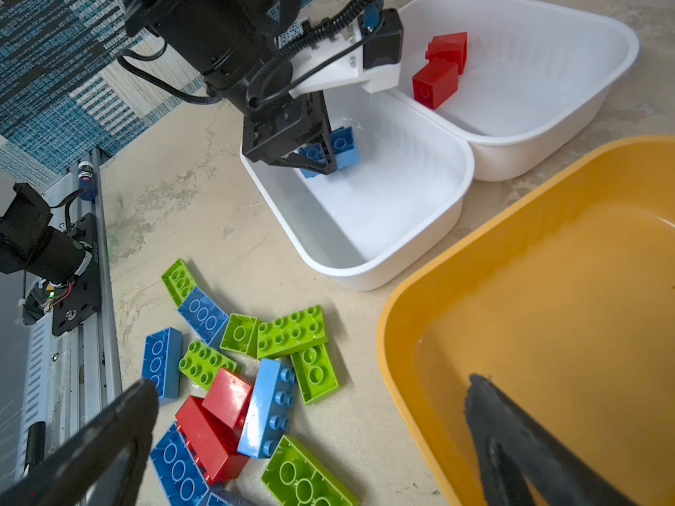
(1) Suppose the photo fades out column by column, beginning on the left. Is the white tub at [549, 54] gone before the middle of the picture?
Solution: no
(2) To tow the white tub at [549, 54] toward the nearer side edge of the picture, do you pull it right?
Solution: yes
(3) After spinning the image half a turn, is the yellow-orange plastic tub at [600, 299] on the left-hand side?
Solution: yes
